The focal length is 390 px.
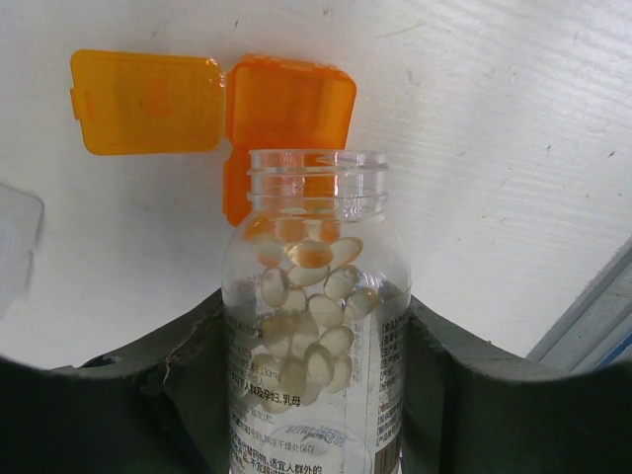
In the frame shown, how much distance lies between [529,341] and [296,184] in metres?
0.202

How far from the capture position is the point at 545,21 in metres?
0.131

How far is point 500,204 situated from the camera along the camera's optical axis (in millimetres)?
172

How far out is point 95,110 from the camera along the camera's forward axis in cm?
10.4

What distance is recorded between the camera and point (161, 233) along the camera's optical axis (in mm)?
169

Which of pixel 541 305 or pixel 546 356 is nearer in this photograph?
pixel 541 305

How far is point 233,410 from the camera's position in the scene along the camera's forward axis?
10.3 cm

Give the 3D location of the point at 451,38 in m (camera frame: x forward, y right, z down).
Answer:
(0.132, 0.047, -0.070)

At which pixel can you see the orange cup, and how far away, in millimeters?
(288, 99), 120 millimeters

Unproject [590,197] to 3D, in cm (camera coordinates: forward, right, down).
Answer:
(17.4, 12.4, -1.9)

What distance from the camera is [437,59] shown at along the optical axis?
0.136 metres

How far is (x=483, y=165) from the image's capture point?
0.161 meters

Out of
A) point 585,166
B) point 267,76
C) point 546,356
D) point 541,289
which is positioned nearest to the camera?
point 267,76

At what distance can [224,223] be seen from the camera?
0.169 metres

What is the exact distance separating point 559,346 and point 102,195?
0.267m

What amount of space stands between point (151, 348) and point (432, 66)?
4.99 inches

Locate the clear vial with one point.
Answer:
(314, 415)

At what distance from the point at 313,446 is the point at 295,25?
0.126 meters
